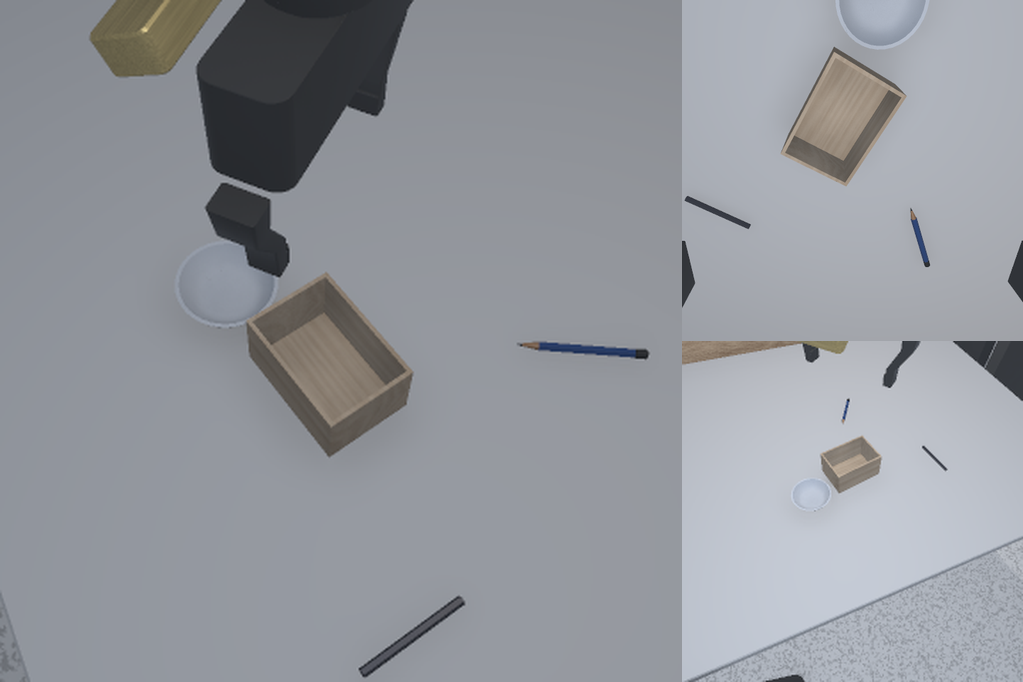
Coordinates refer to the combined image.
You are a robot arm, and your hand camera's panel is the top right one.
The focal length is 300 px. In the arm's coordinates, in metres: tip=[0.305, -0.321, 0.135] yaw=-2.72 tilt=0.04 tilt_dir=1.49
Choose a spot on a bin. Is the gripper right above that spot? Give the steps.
Bin: pixel (841, 118)
Going straight down, the gripper lands at: (841, 100)
Error right in the image ≈ 0.001 m
Error up in the image ≈ -0.018 m
Image right, in the arm's axes = (cos(yaw), sin(yaw)) = (cos(-2.72), sin(-2.72)) = (-0.912, -0.409)
Image up, in the arm's axes = (-sin(yaw), cos(yaw)) = (0.409, -0.912)
Move = error right × image right + error up × image up = 0.001 × (-0.912, -0.409) + (-0.018) × (0.409, -0.912) = (-0.008, 0.016) m
Target = tip + move = (0.305, -0.321) + (-0.008, 0.016) = (0.297, -0.305) m
Distance to move = √((-0.008)² + 0.016²) = 0.018 m
Lined up (within 0.02 m)? 0.018 < 0.02, so yes
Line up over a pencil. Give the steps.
Pencil: pixel (919, 239)
Going straight down, the gripper lands at: (841, 100)
Error right in the image ≈ 0.104 m
Error up in the image ≈ -0.171 m
Image right, in the arm's axes = (cos(yaw), sin(yaw)) = (cos(-2.72), sin(-2.72)) = (-0.912, -0.409)
Image up, in the arm's axes = (-sin(yaw), cos(yaw)) = (0.409, -0.912)
Move = error right × image right + error up × image up = 0.104 × (-0.912, -0.409) + (-0.171) × (0.409, -0.912) = (-0.165, 0.113) m
Target = tip + move = (0.305, -0.321) + (-0.165, 0.113) = (0.140, -0.208) m
Distance to move = √((-0.165)² + 0.113²) = 0.200 m
Lined up before the move (within 0.02 m)? 0.200 ≥ 0.02, so no
